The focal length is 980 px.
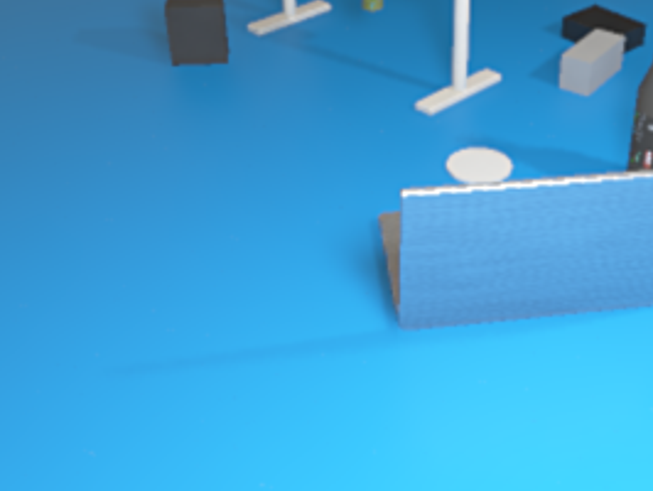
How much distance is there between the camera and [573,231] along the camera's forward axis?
95.8cm

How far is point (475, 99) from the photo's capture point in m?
1.457

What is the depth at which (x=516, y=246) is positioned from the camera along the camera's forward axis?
38.07 inches

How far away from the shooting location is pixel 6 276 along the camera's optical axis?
1.164m

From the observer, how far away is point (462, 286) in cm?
100.2

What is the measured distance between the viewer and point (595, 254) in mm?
984

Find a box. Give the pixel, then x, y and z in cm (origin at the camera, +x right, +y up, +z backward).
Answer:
(605, 23), at (46.3, 37.0, -157.3)

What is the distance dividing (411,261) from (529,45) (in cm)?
76.8

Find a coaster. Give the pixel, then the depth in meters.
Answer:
(479, 165), 1.297 meters

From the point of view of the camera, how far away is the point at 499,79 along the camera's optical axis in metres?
1.499

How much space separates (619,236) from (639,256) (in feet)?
0.137

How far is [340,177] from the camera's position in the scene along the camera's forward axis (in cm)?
129.6

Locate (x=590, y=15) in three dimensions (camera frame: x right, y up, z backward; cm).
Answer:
(44.5, 38.8, -159.9)

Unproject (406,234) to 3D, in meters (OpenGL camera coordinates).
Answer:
(0.077, 0.010, -0.943)
